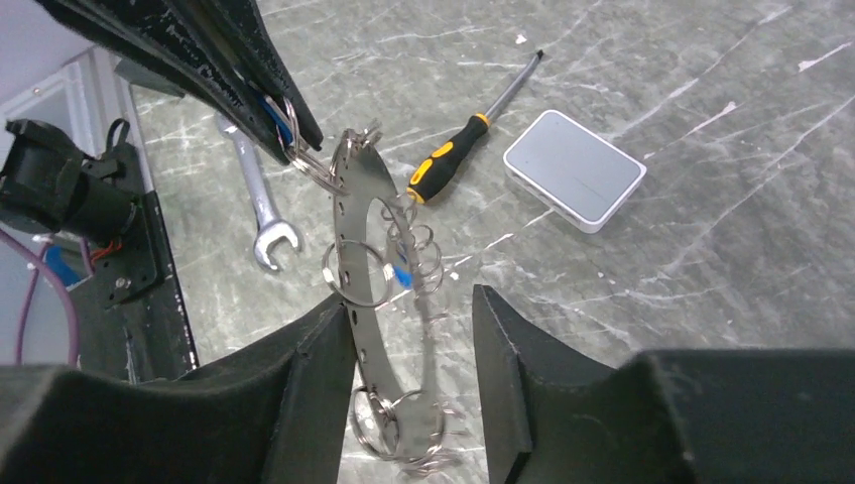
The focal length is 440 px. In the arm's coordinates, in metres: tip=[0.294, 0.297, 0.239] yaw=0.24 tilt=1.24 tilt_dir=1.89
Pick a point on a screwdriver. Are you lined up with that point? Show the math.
Screwdriver: pixel (432, 176)
Going straight down, the gripper lands at: (490, 360)
Error right in the picture: about -0.043 m
Error up in the picture: about 0.158 m
Picture right, in the arm's axes = (cos(yaw), sin(yaw)) = (cos(0.24), sin(0.24)) = (0.971, 0.238)
Picture up, in the arm's axes = (-sin(yaw), cos(yaw)) = (-0.238, 0.971)
Move = error right * picture right + error up * picture up = -0.043 * (0.971, 0.238) + 0.158 * (-0.238, 0.971) = (-0.079, 0.143) m
Target = tip + move = (0.294, 0.297) + (-0.079, 0.143) = (0.215, 0.440) m
Length of the move = sqrt((-0.079)^2 + 0.143^2) = 0.163 m
Lined up (within 0.02 m)? 0.163 >= 0.02, so no
